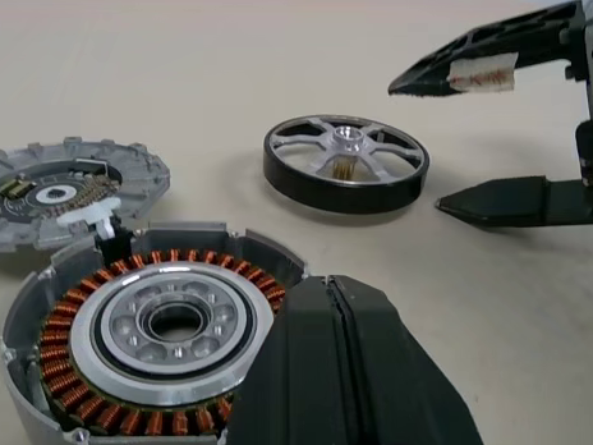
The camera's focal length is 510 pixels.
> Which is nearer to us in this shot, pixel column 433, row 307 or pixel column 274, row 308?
pixel column 274, row 308
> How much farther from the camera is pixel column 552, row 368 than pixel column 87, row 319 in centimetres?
3.2
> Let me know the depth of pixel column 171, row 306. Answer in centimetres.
15.6
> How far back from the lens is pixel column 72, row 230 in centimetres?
17.1
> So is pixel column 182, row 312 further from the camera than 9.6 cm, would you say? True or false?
true
